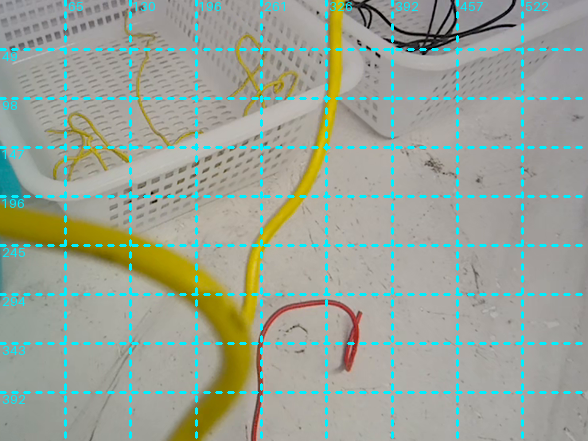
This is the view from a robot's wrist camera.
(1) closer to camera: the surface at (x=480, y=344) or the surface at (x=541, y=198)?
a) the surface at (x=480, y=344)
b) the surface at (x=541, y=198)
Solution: a)
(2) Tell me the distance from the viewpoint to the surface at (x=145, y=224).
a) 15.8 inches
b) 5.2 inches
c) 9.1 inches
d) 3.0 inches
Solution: a)
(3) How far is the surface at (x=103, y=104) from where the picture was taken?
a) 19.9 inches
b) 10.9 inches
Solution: a)
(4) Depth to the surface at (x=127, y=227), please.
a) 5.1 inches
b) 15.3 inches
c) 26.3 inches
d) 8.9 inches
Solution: b)
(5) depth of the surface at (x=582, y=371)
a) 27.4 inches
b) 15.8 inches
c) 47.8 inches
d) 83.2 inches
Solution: b)
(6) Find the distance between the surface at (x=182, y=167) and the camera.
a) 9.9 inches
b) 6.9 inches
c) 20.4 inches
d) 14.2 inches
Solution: d)
